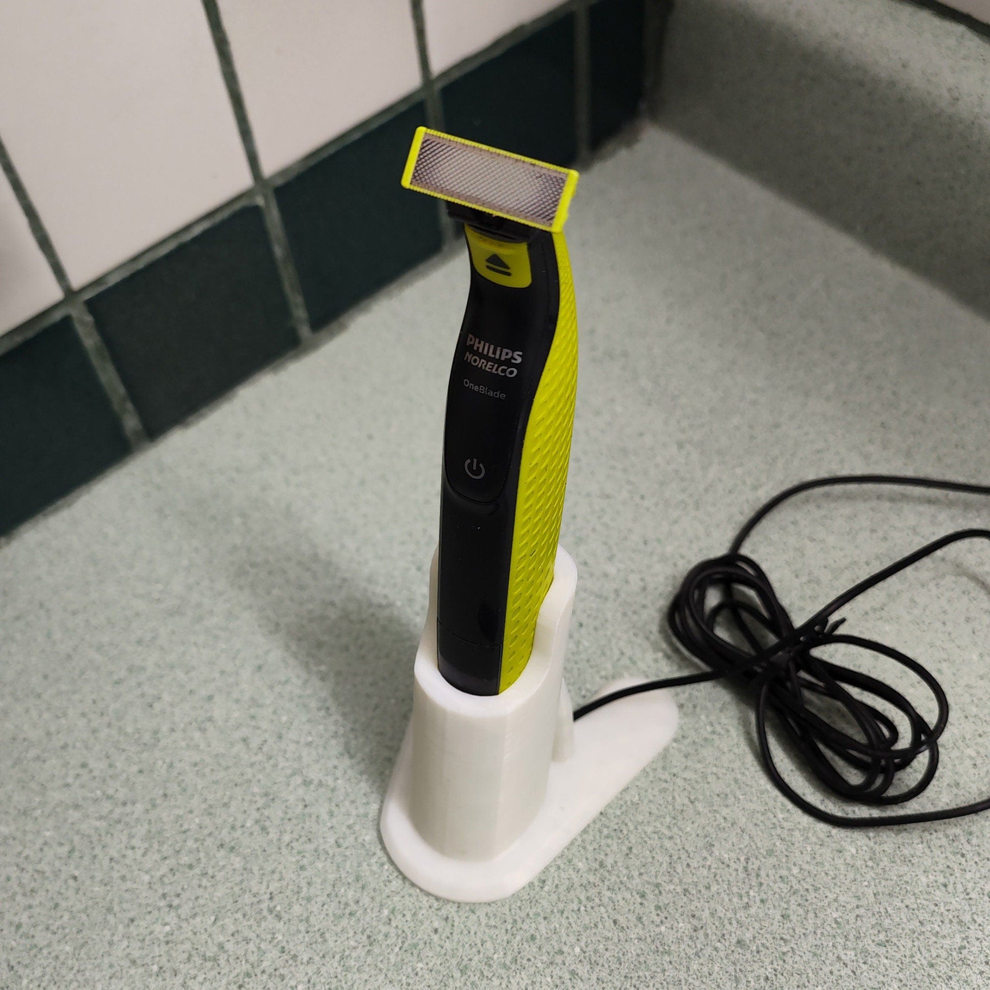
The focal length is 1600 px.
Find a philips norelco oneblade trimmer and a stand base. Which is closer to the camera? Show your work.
Philips norelco oneblade trimmer: pixel (501, 405), depth ≈ 36.7 cm
Stand base: pixel (559, 809), depth ≈ 48.7 cm
Comparison: 36.7 < 48.7
Closer to the camera: philips norelco oneblade trimmer
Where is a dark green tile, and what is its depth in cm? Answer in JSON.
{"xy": [196, 321], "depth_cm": 59.2}
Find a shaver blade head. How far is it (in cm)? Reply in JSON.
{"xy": [489, 180], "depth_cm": 33.8}
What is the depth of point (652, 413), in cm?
60.5
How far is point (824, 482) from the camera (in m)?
0.564
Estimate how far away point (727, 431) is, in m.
0.596
